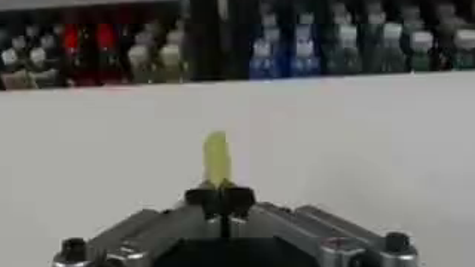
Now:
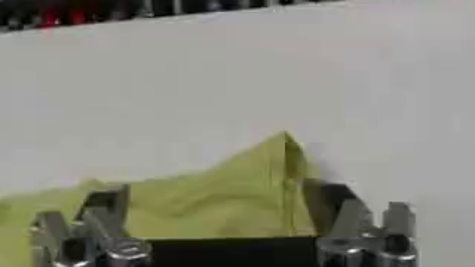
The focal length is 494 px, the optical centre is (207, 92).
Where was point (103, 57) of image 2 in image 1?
[105, 161]
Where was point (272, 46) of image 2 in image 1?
[389, 166]
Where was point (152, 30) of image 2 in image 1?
[186, 108]
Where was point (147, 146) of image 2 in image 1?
out of view
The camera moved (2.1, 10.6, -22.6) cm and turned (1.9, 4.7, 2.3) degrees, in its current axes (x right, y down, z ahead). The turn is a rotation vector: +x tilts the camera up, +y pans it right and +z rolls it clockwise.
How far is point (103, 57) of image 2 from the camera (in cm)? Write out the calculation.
Same point in image 1: (105, 161)
Lens distortion: small
Corrected for the turn = (105, 161) rotated by (-1.9, -4.7, -2.3) degrees = (65, 184)
Disparity in y = 184 - 57 = 127 px
Pixels from centre = 184 - 92 = 92 px
Depth = (focal length * move down - pixels from centre * move ahead) / disparity = (494 * 10.6 - 92 * (-22.6)) / 127 = (5236.4 - (-2079.2)) / 127 = 7315.6 / 127 = 57.6 cm
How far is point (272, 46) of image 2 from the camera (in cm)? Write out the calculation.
Same point in image 1: (389, 166)
Lens distortion: small
Corrected for the turn = (389, 166) rotated by (-1.9, -4.7, -2.3) degrees = (348, 174)
Disparity in y = 174 - 46 = 128 px
Pixels from centre = 174 - 92 = 82 px
Depth = (focal length * move down - pixels from centre * move ahead) / disparity = (494 * 10.6 - 82 * (-22.6)) / 128 = (5236.4 - (-1853.2)) / 128 = 7089.6 / 128 = 55.4 cm
